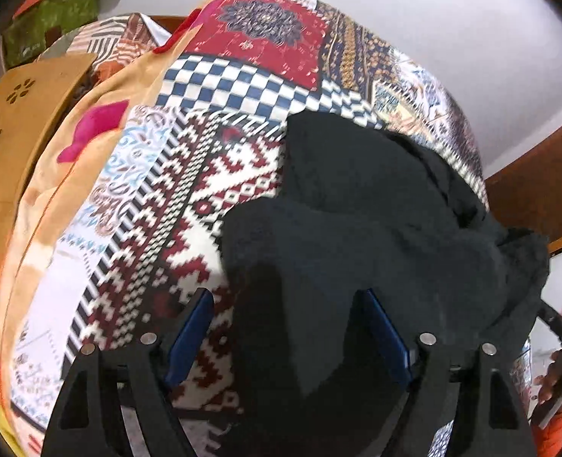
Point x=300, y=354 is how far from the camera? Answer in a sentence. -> The estimated depth of point x=300, y=354 from the camera is 8.9 cm.
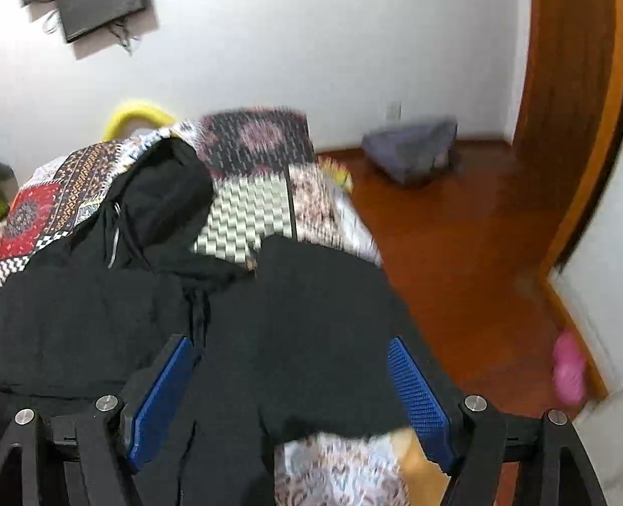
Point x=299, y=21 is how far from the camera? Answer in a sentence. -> The estimated depth of point x=299, y=21 from the camera is 106.3 cm.
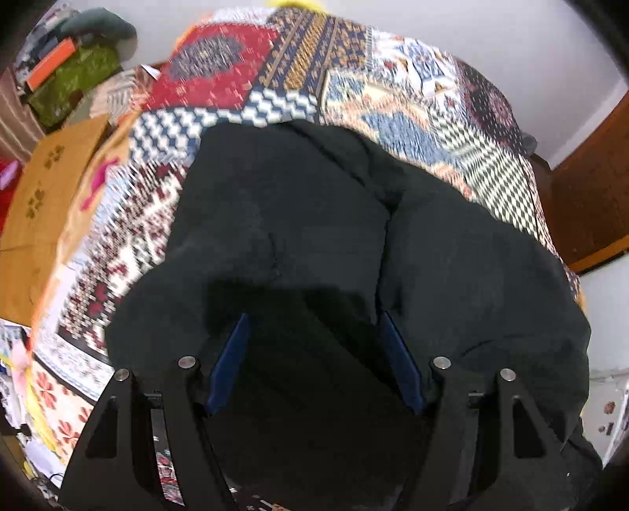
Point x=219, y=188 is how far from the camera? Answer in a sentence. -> The estimated depth of point x=219, y=188 from the camera is 16.3 cm.
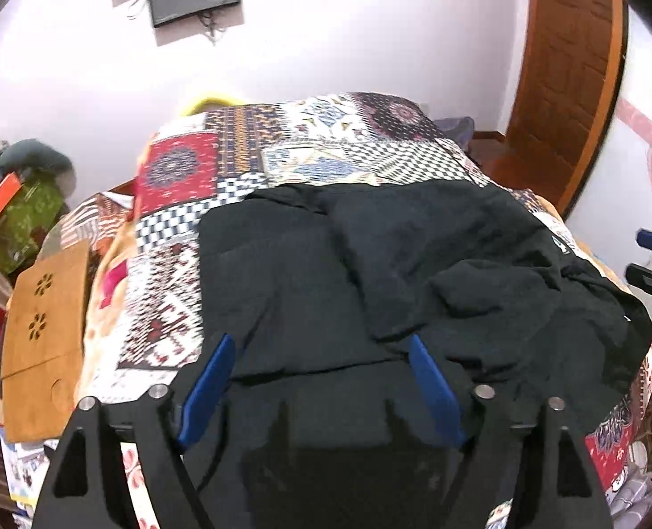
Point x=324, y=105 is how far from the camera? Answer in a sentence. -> The estimated depth of point x=324, y=105 from the camera is 58.8 cm.
